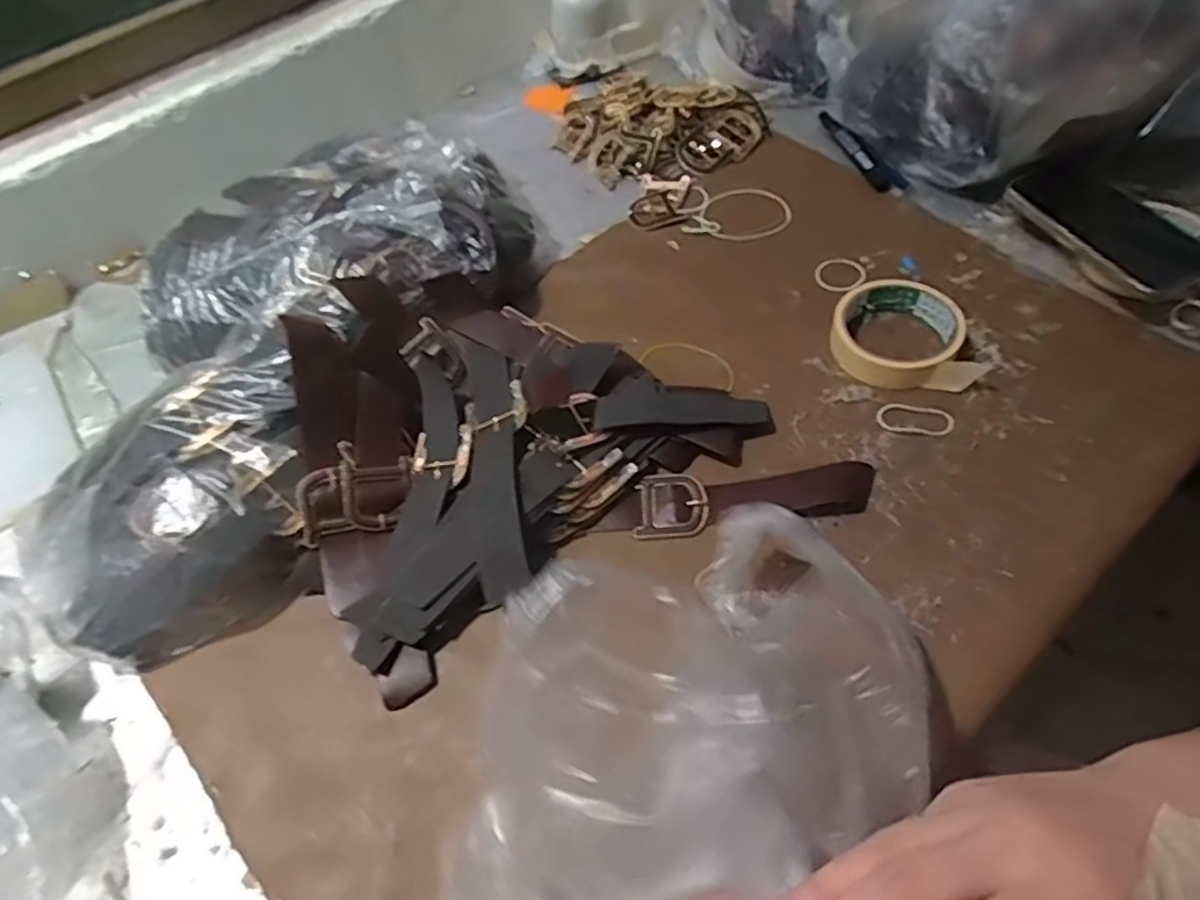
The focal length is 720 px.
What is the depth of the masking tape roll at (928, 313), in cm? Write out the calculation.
Edges: (839, 366), (988, 366)
Real size across the line of sight ≈ 11.3 cm
Apparent size = 988 − 839 = 149 px
Depth = focal length × real size ÷ apparent size = 720 × 11.3 ÷ 149 = 54.6 cm
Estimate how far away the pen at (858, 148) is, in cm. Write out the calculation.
Edges: (822, 111), (889, 191)
Real size across the line of sight ≈ 10.1 cm
Apparent size = √((889 − 822)² + (191 − 111)²) = 104 px
Depth = focal length × real size ÷ apparent size = 720 × 10.1 ÷ 104 = 69.9 cm
